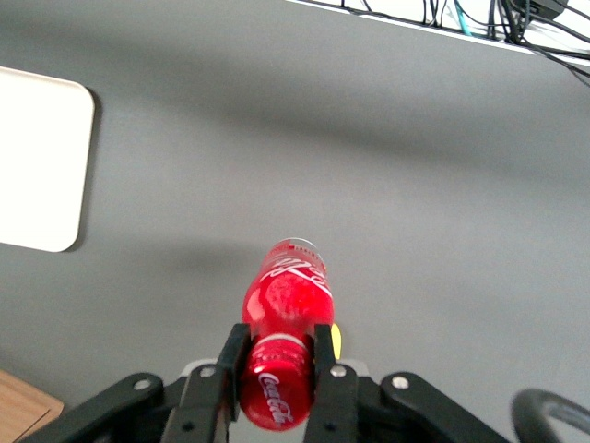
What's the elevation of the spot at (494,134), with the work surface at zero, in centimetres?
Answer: 0 centimetres.
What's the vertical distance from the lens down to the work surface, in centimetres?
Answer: 57 centimetres.
